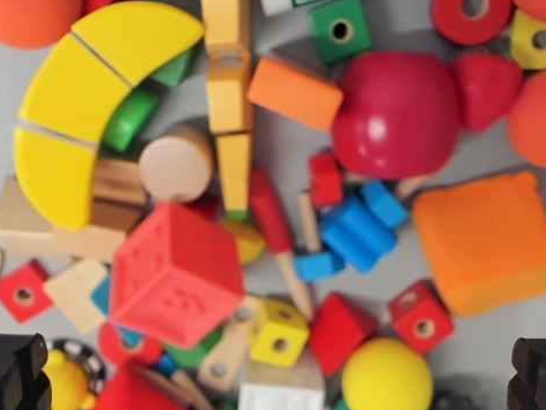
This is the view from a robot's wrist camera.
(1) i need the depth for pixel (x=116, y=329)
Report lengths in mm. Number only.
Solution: 424
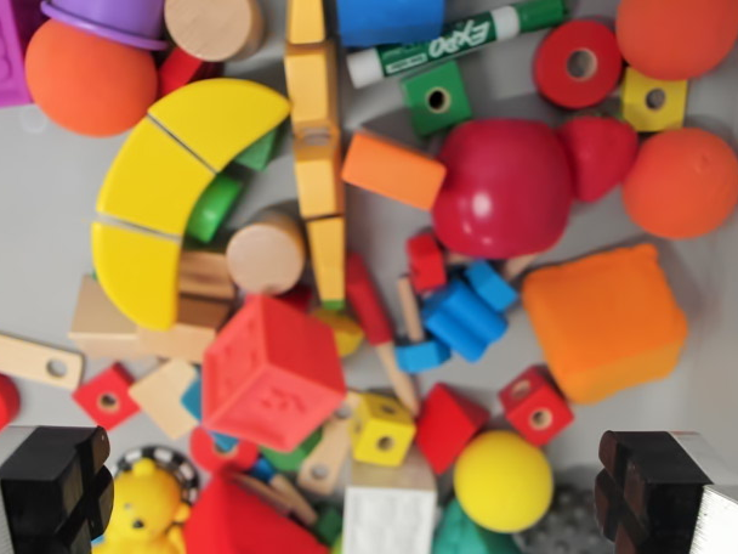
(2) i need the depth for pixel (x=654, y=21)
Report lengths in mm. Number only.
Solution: 312
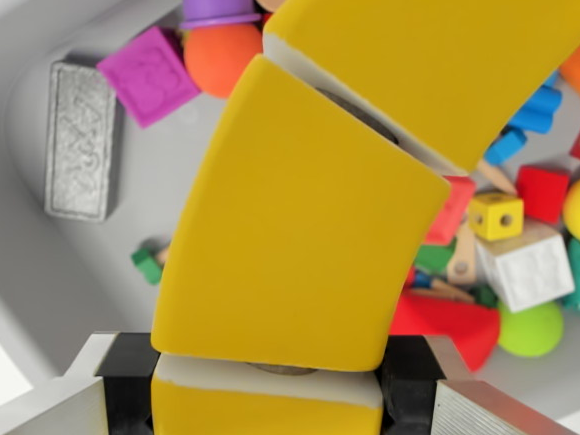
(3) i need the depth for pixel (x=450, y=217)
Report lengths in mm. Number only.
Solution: 382
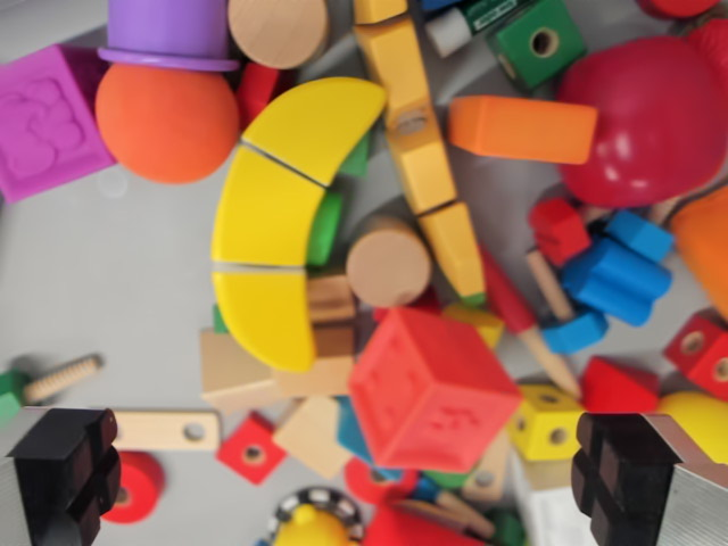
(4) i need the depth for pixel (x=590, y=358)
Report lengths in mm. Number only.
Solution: 353
